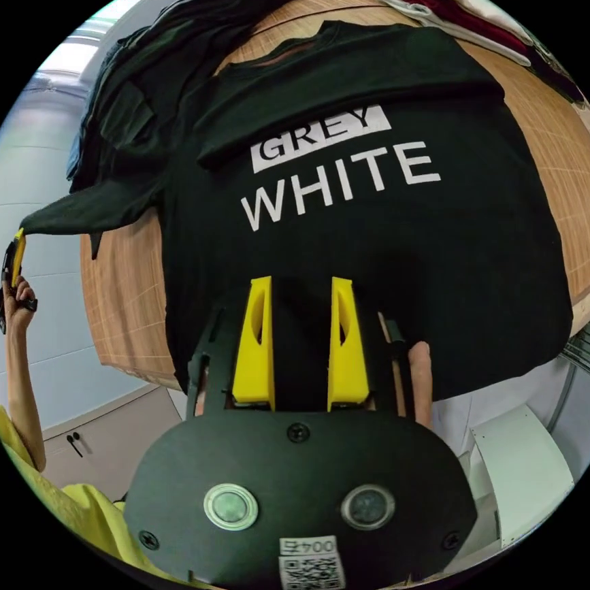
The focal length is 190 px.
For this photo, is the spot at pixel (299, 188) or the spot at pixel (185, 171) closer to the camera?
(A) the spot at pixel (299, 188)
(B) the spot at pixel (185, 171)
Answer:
(A) the spot at pixel (299, 188)
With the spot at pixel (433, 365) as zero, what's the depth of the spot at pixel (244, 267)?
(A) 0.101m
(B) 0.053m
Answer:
(B) 0.053m
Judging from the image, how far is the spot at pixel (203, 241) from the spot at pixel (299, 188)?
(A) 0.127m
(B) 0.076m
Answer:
(A) 0.127m
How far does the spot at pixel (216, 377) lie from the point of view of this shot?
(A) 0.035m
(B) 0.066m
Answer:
(B) 0.066m
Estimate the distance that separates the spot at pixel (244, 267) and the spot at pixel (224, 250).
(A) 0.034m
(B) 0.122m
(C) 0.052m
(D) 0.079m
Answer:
(A) 0.034m
